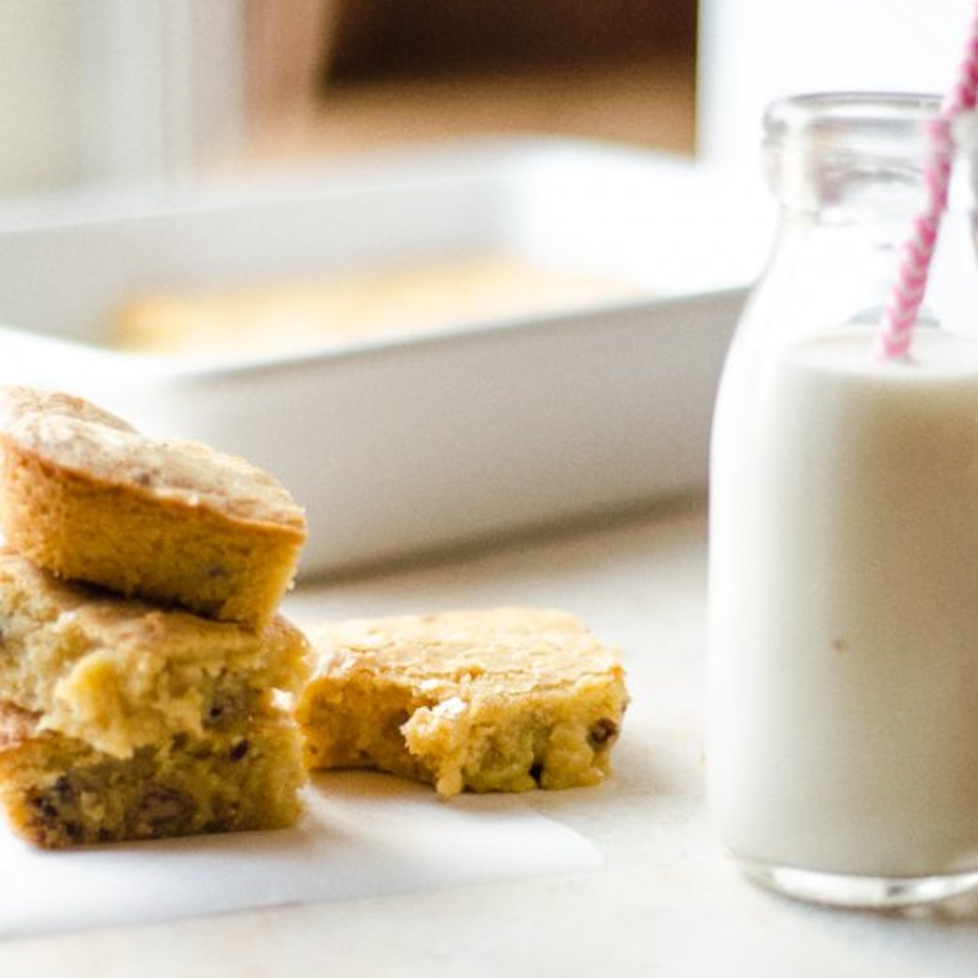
(1) quick check: the spot at [260, 452] or the spot at [219, 612] closer to cam?
Solution: spot at [219, 612]
(2) Work out how far the glass bottle lip is from the camera's viewpoint. Give it in inches. A rough figure will do. Leave out the unit.
Solution: 21
(3) Work out how far the spot at [758, 427] is from the camera's viewpoint. Give it in inches. A rough figure will do. Leave out the unit.
Solution: 22
(4) Quick one: depth of the spot at [144, 653] (inches)? A rough figure will do. Leave out the unit.
Solution: 22
(5) Based on this photo, what's the distance between the glass bottle lip at [854, 125] and the spot at [260, 452] (inches)? A rough figure will do. Leave out the unit.
Solution: 10
(6) how far between the spot at [144, 653] and the spot at [758, 427]
Give it in inches. A rough figure will do. Leave out the unit.
Solution: 5
